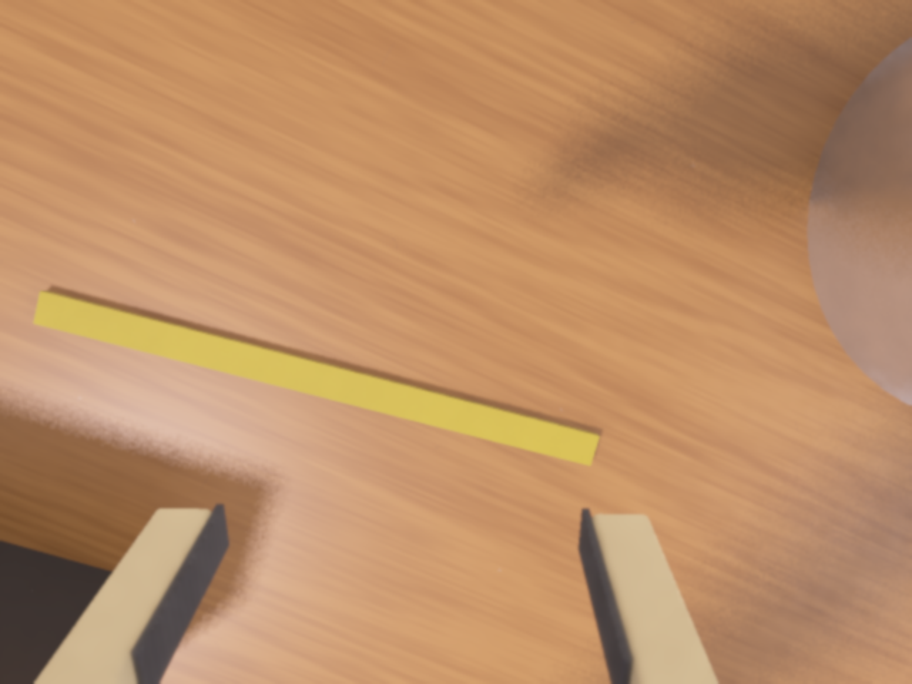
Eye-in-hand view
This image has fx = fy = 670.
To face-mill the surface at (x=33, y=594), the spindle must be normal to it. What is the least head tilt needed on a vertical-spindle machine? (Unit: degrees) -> Roughly 90°
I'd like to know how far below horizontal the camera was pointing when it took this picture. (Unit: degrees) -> Roughly 82°
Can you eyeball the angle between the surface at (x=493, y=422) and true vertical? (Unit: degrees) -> Roughly 90°
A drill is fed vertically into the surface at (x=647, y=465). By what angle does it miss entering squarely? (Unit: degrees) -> Roughly 0°
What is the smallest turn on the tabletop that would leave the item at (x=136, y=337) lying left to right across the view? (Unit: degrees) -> Roughly 15°
